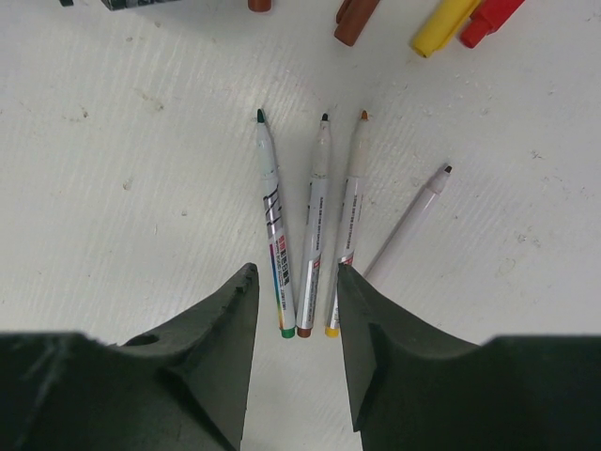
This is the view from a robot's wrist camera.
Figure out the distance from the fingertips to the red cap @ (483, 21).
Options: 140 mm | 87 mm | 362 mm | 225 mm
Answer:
140 mm
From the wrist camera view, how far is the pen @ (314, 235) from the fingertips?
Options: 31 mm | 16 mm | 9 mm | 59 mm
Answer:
59 mm
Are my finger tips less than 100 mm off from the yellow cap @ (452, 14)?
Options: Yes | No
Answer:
No
